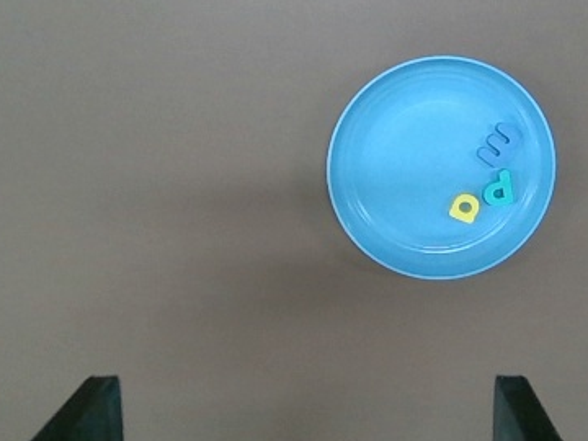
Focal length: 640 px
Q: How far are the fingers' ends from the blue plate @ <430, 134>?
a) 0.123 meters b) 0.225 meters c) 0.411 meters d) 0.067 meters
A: c
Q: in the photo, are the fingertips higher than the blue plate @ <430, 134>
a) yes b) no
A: b
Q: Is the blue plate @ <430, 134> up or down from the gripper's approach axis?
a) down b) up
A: b
